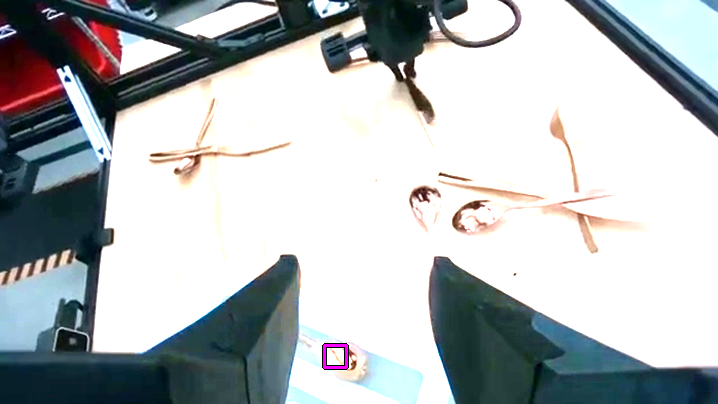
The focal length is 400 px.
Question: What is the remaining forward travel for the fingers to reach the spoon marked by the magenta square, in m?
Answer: 0.204 meters

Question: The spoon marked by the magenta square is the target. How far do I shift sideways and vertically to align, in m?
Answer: 0.003 meters to the left, then 0.212 meters down

